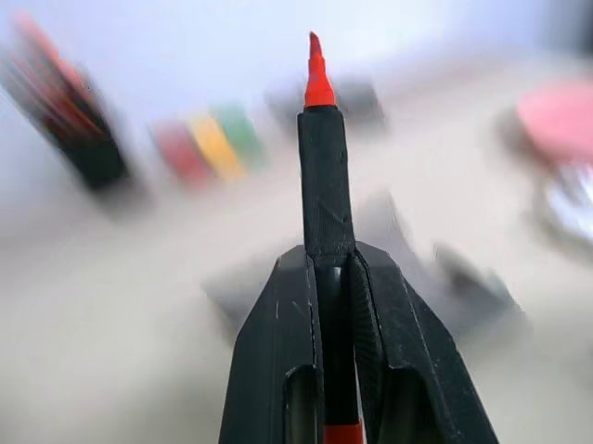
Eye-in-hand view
Let me know the depth of the point at (454, 302). In cm, please. Answer: About 25.4 centimeters
Camera-to-red marker @ (321, 177) range in cm? Answer: About 10.0 centimeters
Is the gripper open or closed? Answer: The gripper is closed around an object.
Give me the direct distance from the point at (299, 330) to the red marker @ (321, 177). In cm, please. Answer: About 4.8 centimeters
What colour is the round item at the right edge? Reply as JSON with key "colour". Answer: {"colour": "pink"}
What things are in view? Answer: In view are a black gripper holding a black pen-like item with a red tip, a dark cup of red and dark sticks, red, yellow and green items in a row, some blurry grey objects, and a pink round item with something white near it.
From the camera's point of view, is the point at (299, 336) more than 10 centimeters away? Answer: No
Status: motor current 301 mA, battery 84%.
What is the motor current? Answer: The motor current is 301 mA.
